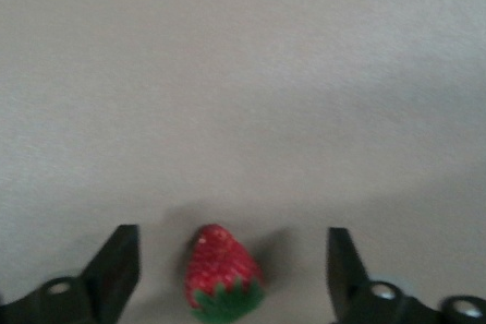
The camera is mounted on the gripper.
**Question:** How far do I need to slide sideways to line up with the strawberry (inches)?
**Answer:** Left by 0.1 inches.

